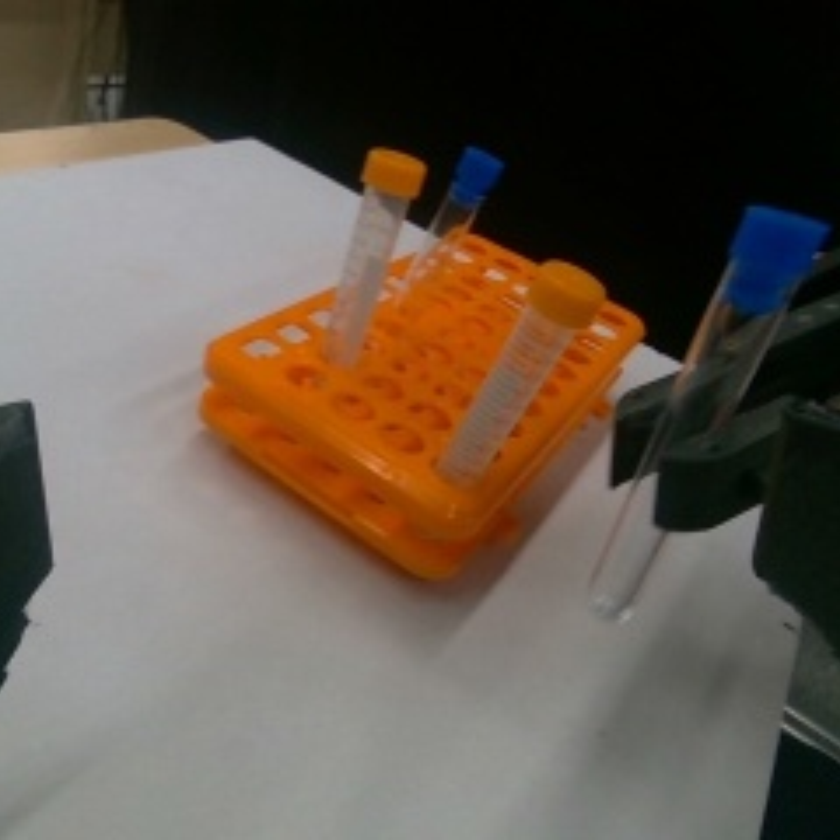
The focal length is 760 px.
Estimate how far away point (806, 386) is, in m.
0.215
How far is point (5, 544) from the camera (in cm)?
8.0
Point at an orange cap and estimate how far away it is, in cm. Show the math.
Pixel: (565, 292)
Opposite edges: (534, 277), (596, 308)
Span in pixels = √((596 − 534)² + (308 − 277)²) = 69 px
Physical span ≈ 2.0 cm
Depth = focal length × physical span / span in pixels = 760 × 2.0 / 69 = 22.0 cm
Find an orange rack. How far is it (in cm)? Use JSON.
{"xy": [341, 428], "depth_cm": 27.3}
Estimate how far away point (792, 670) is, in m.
0.304
